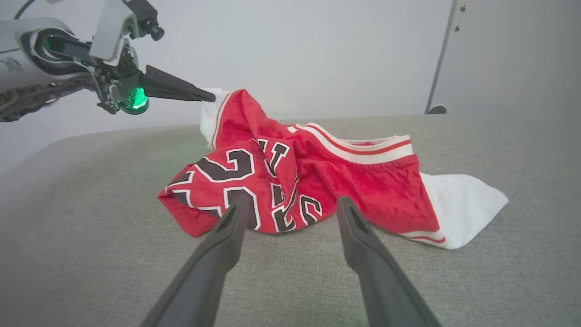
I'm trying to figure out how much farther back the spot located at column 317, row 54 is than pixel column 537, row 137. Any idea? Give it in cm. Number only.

21.2

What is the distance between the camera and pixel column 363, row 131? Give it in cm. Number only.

34.3

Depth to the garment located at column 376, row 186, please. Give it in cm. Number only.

19.9

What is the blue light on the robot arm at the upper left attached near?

The light is green, not blue, and it is near the base of the arm's dark gripper fingers.

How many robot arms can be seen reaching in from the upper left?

There is one robot arm reaching in from the upper left.

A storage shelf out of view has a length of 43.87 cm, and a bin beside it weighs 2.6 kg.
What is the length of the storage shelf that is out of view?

The storage shelf is 43.87 cm long.

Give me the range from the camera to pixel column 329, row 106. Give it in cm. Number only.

57.8

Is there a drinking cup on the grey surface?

No, there isn't.

